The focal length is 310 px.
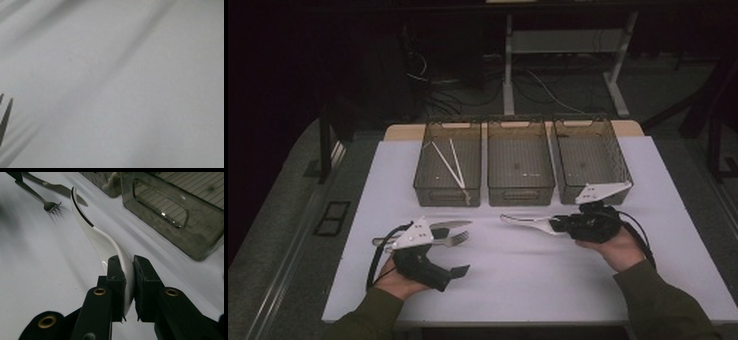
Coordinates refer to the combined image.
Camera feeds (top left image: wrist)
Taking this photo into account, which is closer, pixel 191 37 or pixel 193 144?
pixel 193 144

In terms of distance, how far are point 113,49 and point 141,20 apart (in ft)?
0.150

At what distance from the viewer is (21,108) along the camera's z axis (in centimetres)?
17.5

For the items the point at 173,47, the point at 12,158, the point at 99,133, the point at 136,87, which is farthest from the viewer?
the point at 173,47

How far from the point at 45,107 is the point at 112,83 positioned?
47 millimetres

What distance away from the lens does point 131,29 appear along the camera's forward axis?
243 mm

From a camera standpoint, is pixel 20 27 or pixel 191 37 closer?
pixel 20 27

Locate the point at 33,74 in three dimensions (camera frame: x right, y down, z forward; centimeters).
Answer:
(-5.0, -0.6, 19.4)

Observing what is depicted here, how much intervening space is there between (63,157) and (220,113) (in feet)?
0.340

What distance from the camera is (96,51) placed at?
0.717ft

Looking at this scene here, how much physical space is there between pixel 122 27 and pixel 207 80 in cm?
7.4

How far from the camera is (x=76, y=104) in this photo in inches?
7.27

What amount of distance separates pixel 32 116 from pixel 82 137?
0.031m

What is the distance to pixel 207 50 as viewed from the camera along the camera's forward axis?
24.1 cm

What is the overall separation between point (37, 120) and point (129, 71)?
72 mm

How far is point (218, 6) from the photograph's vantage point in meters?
0.286

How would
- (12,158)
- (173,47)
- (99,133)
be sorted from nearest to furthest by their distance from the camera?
(12,158), (99,133), (173,47)

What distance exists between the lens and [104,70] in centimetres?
20.8

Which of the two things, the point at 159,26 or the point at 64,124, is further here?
the point at 159,26

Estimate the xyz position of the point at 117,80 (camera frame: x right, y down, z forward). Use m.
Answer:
(0.003, -0.002, 0.204)

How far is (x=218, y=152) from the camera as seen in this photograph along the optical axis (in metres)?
0.182

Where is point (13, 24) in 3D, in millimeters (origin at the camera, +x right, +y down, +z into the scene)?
(-73, -44, 221)

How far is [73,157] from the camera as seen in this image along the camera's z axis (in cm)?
16.2
